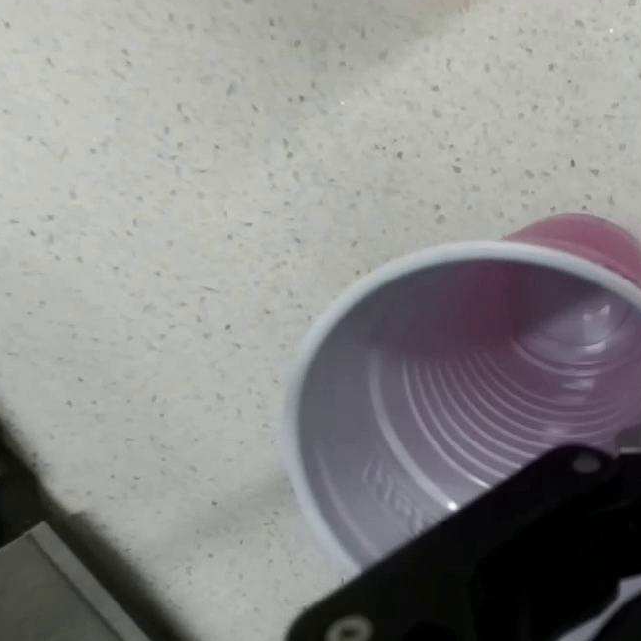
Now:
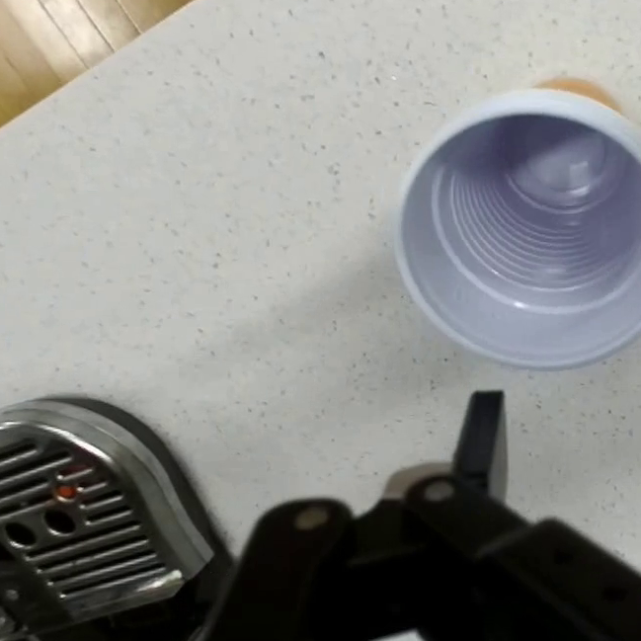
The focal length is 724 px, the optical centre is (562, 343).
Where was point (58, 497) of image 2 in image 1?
out of view
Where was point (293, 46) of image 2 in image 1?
out of view
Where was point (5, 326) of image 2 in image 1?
out of view
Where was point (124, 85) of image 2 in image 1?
out of view
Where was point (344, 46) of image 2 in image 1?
out of view
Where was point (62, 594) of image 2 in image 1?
out of view
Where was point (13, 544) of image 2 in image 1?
out of view
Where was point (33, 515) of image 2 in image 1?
out of view
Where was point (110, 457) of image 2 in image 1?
out of view
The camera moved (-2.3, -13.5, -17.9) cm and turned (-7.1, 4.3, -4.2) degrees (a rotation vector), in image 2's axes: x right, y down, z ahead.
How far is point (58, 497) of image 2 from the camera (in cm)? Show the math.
In image 1: out of view, so can't triangulate
Depth by eye ≈ 42.1 cm
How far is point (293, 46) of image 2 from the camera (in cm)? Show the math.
In image 1: out of view, so can't triangulate
Depth by eye ≈ 34.2 cm
